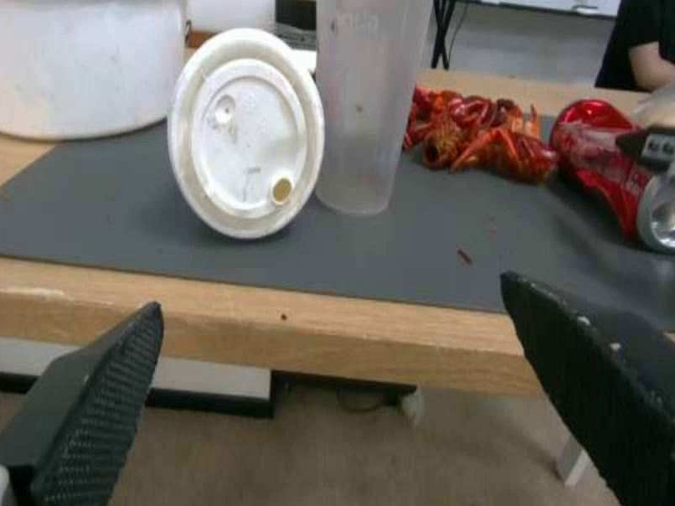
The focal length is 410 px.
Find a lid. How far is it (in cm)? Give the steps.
Location: (246, 117)
Edge pixels: (168, 134), (323, 134)
Span in pixels = 323 - 168 = 155 px
Physical span ≈ 8.6 cm
Distance = focal length * physical span / span in pixels = 410 * 8.6 / 155 = 22.7 cm
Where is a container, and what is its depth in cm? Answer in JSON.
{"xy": [65, 53], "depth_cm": 30.9}
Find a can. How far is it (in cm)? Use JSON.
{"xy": [654, 205], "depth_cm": 27.1}
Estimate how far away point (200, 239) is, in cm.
24.9
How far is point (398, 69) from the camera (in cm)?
24.5
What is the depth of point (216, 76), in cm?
21.3
